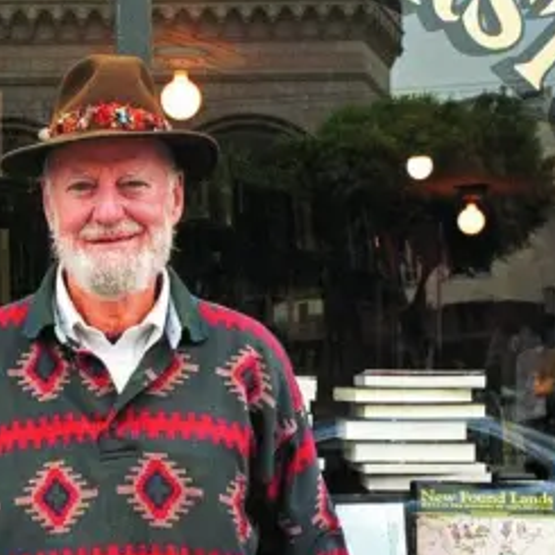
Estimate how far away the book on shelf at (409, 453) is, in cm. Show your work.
Opposite edges: (342, 452), (475, 453)
Physical span: about 36.2 cm
Span in pixels = sqrt((475 - 342)^2 + (453 - 452)^2) = 133 px
Focal length: about 1140 px
Distance = focal length * physical span / span in pixels = 1140 * 36.2 / 133 = 310.3 cm
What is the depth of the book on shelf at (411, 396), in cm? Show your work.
Opposite edges: (332, 394), (473, 396)
Physical span: about 39.6 cm
Span in pixels = sqrt((473 - 332)^2 + (396 - 394)^2) = 141 px
Distance = focal length * physical span / span in pixels = 1140 * 39.6 / 141 = 320.2 cm
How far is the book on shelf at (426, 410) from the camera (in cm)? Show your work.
Opposite edges: (350, 412), (485, 411)
Physical span: about 37.5 cm
Span in pixels = sqrt((485 - 350)^2 + (412 - 411)^2) = 135 px
Distance = focal length * physical span / span in pixels = 1140 * 37.5 / 135 = 316.7 cm
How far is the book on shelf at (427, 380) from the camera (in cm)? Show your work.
Opposite edges: (353, 378), (486, 379)
Physical span: about 38.3 cm
Span in pixels = sqrt((486 - 353)^2 + (379 - 378)^2) = 133 px
Distance = focal length * physical span / span in pixels = 1140 * 38.3 / 133 = 328.3 cm
